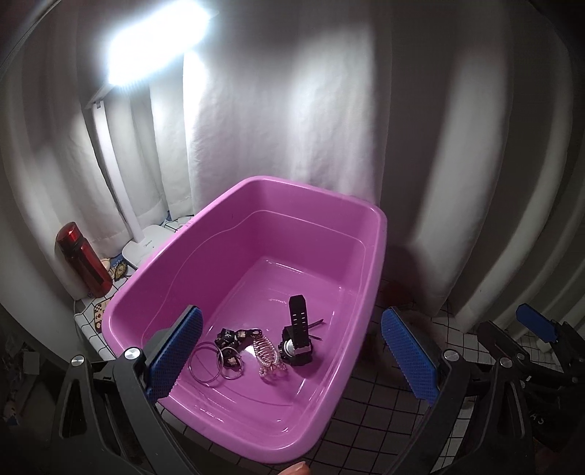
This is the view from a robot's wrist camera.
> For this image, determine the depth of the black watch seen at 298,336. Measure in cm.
27.8 cm.
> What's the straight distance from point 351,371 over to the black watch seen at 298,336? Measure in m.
Around 0.128 m, point to point.
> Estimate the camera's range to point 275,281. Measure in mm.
Around 445 mm.
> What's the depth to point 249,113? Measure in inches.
13.3 in, roughly.
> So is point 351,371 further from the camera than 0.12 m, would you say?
Yes.
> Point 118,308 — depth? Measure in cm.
The depth is 18.7 cm.
